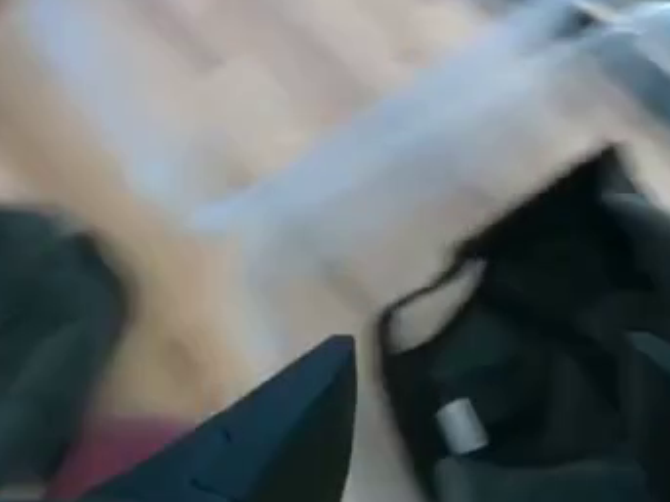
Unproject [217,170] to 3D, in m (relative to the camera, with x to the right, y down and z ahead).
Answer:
(-0.080, -0.056, 0.469)

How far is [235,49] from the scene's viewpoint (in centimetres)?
50.4

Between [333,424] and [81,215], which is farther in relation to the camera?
[81,215]

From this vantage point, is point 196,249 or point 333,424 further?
point 196,249

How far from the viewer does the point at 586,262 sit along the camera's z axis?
26.2 cm

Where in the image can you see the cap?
(573,352)

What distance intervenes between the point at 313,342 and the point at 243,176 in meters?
0.133

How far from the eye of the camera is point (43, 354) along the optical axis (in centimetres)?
39.9

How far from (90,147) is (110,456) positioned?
22.2 cm

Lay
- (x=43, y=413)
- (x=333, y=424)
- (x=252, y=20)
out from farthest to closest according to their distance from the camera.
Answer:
(x=252, y=20) → (x=43, y=413) → (x=333, y=424)

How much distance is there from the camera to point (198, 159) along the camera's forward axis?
1.560ft

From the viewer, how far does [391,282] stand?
0.410 meters

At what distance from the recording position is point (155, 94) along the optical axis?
503 mm

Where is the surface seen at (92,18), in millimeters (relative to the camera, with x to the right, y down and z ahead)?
(-187, -183, 540)

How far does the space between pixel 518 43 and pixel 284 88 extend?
0.581 feet

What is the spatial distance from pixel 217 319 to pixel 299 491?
1.184ft

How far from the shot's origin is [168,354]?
0.428 metres

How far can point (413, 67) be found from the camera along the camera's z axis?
0.469 meters
